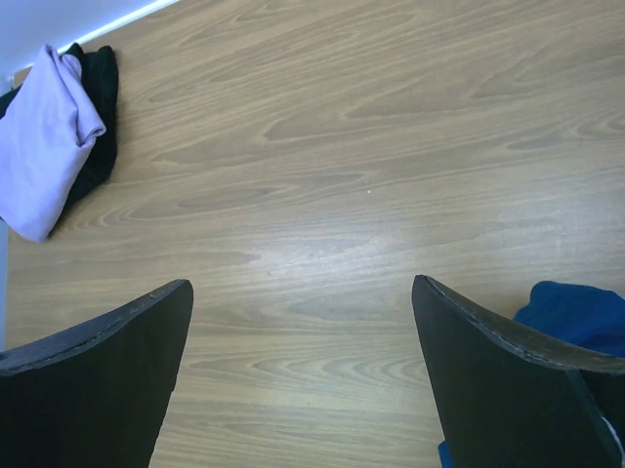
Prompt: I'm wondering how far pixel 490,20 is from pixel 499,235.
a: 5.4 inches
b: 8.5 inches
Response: b

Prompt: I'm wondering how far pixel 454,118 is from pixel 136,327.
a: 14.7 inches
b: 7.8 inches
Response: a

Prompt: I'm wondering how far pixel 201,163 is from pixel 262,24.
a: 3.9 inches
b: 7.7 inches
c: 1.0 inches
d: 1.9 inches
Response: b

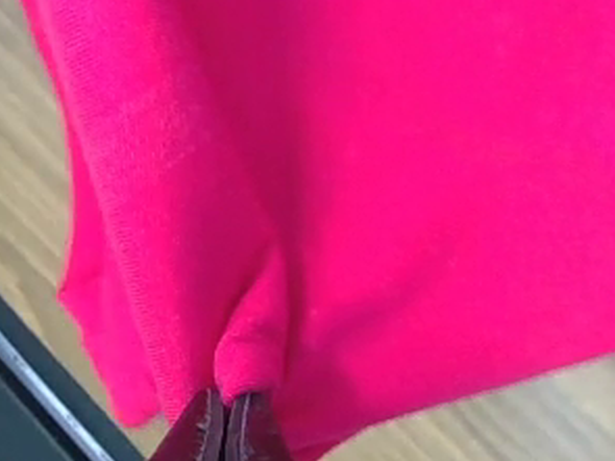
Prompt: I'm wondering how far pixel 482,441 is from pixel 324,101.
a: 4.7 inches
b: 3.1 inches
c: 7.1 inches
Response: a

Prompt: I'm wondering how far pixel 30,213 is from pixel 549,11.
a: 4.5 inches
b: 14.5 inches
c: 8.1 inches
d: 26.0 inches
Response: c

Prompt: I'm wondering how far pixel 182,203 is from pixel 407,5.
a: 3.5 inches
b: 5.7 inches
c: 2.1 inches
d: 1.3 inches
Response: a

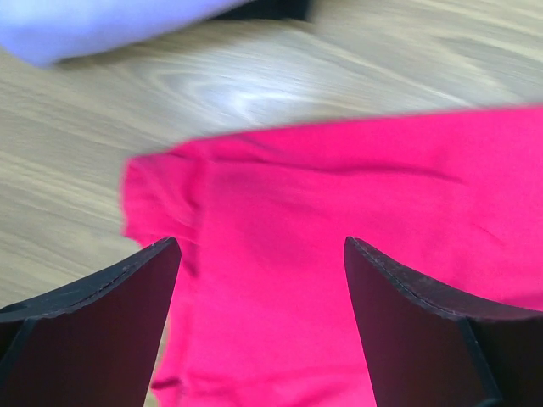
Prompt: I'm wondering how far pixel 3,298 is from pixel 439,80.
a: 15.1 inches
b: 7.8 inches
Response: a

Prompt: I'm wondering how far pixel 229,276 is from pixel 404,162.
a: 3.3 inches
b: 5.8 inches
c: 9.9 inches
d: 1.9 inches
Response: b

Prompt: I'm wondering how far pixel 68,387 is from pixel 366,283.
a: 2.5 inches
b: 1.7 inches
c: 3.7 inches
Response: c

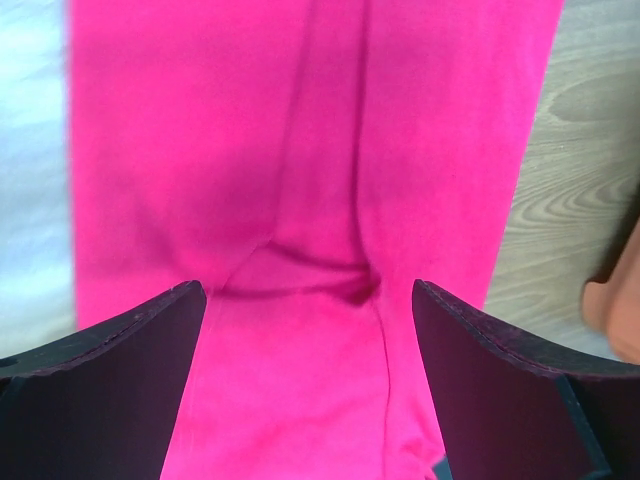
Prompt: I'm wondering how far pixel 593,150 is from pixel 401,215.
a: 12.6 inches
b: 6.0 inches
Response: b

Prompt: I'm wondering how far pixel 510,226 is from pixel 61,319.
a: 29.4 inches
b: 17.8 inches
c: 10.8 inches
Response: c

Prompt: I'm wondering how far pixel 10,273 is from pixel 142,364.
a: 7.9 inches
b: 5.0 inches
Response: b

